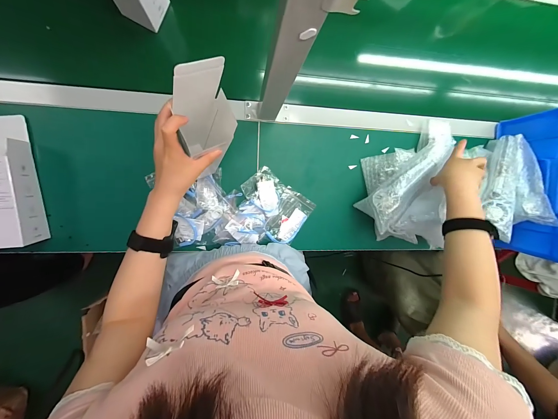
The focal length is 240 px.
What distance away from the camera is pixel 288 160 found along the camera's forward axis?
0.556 metres

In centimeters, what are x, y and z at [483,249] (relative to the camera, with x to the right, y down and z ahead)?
(30.6, 6.0, 35.9)

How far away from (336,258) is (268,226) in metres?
0.942

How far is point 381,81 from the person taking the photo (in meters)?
0.568

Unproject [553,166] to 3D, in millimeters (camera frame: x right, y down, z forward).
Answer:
(577, -91, 504)

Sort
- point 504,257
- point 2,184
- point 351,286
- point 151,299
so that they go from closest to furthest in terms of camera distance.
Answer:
point 151,299, point 2,184, point 504,257, point 351,286

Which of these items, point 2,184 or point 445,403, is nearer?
point 445,403

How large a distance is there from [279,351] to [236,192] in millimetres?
369

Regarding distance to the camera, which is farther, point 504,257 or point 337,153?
point 504,257

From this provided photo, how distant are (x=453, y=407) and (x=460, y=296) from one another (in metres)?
0.200

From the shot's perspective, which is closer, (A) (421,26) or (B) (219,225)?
(B) (219,225)

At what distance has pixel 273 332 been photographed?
0.239 m

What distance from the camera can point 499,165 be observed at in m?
0.510

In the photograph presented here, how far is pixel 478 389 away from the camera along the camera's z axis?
0.197 metres

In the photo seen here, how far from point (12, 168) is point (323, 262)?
1263 millimetres

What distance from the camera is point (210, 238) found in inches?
21.12

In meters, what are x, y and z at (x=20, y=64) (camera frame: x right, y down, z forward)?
(-0.784, -0.440, 0.727)

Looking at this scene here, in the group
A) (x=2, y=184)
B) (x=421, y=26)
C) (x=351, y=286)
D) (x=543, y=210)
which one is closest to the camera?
(x=2, y=184)

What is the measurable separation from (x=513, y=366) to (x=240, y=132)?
3.645ft

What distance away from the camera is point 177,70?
11.08 inches

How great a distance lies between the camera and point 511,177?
506 millimetres

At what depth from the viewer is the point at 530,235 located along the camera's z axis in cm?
57.3

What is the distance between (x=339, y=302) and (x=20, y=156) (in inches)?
56.53
